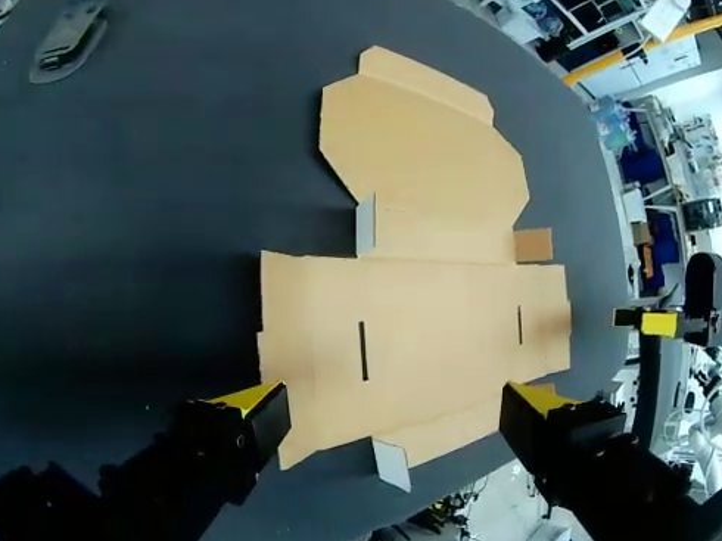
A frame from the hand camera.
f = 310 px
For the spot at (363,248) versus the spot at (640,232), the deeper object is the spot at (640,232).
By my estimate, the spot at (553,226) is 367 millimeters from the camera.
The spot at (348,174) is at a depth of 233 millimeters.
A straight line from the spot at (348,174) to the spot at (553,226) would be 305 millimeters long.
Along the camera's viewing axis, the spot at (361,81) is 250 millimeters out.
